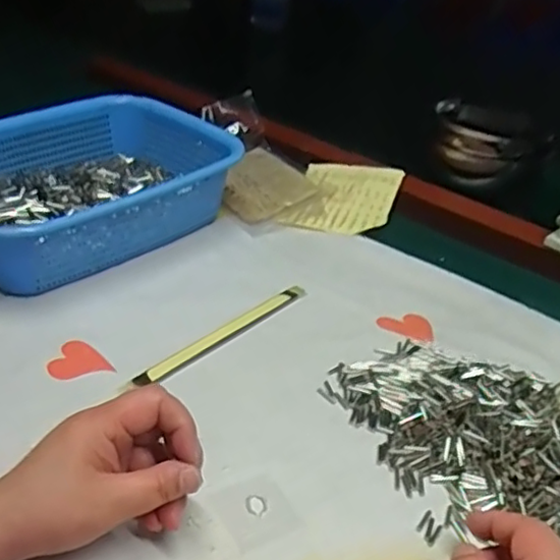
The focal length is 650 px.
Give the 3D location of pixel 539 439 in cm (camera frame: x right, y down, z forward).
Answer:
(16.8, 10.7, 43.2)

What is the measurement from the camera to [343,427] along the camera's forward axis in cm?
44.4

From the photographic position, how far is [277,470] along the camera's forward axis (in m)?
0.41

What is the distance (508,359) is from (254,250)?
0.24m

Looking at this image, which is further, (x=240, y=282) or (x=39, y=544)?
(x=240, y=282)

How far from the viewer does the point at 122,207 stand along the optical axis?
540 mm

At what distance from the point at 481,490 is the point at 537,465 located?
0.133 feet

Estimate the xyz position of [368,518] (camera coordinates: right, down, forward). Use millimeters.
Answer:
(53, 145, 381)

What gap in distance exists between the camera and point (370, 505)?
0.39m

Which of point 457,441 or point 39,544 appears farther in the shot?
point 457,441

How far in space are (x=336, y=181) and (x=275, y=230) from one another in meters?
0.11

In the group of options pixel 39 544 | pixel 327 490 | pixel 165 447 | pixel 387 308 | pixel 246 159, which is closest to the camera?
pixel 39 544

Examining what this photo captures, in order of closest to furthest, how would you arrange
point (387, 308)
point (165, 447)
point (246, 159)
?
point (165, 447), point (387, 308), point (246, 159)

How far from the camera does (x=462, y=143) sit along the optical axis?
0.74m

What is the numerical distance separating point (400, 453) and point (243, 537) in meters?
0.12

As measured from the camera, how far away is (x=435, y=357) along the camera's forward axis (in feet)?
1.68

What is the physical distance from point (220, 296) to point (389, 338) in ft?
0.47

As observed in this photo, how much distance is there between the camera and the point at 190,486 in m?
0.33

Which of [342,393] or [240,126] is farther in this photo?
[240,126]

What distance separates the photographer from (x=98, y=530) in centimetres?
30.5

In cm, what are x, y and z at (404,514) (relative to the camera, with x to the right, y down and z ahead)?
(7.6, 14.4, 38.6)

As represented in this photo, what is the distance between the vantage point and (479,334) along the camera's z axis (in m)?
0.54

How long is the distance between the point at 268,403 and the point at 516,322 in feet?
0.76
